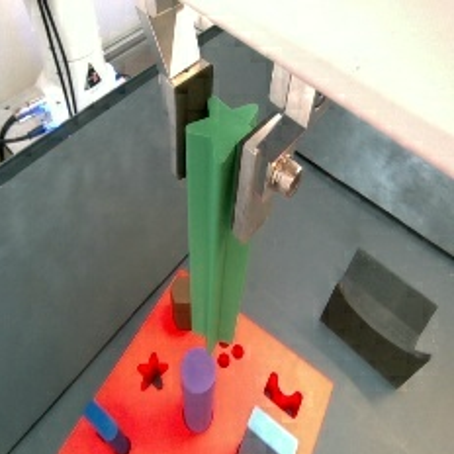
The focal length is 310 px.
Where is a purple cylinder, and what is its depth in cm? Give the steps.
Position in the image: (196, 368)
Opposite edges: (182, 390), (212, 390)
Size in the image = 212 - 182 = 30 px
Actual size ≈ 2.6 cm
Depth = focal length · actual size / size in the image = 310 · 2.6 / 30 = 26.9 cm
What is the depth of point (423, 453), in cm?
37.8
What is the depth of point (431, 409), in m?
0.40
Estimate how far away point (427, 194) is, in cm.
52.3
